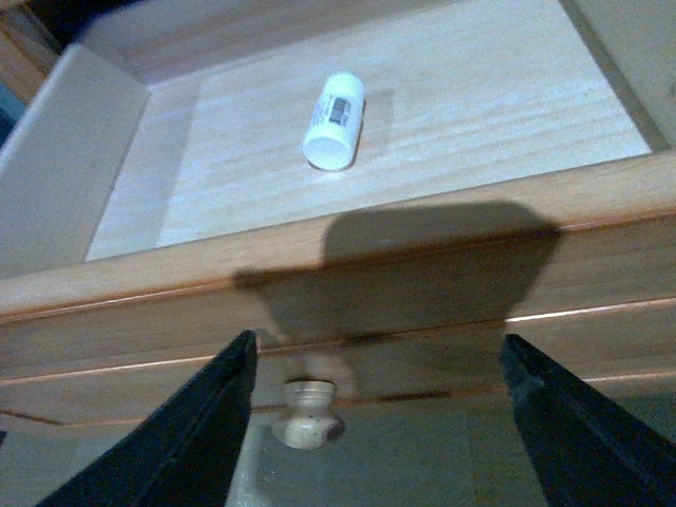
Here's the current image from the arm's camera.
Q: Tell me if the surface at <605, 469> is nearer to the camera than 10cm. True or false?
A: True
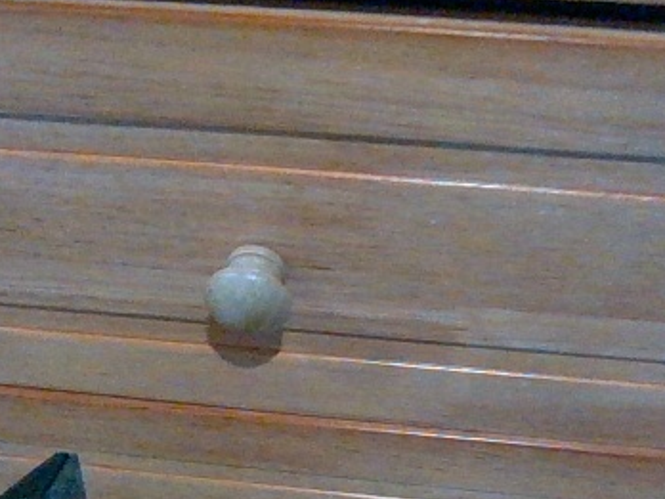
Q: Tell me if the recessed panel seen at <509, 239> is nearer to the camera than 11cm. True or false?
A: False
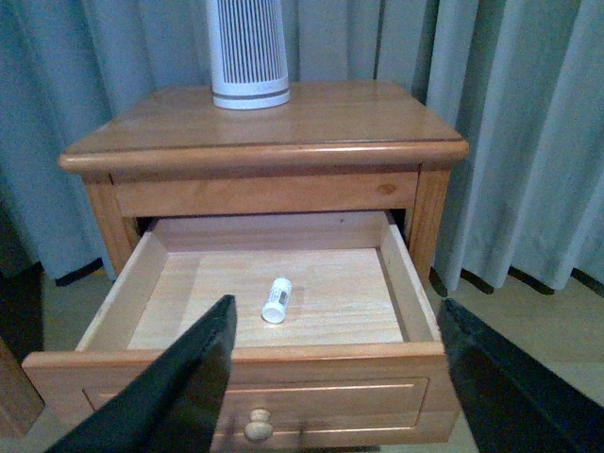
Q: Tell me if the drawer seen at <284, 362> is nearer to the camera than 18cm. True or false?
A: False
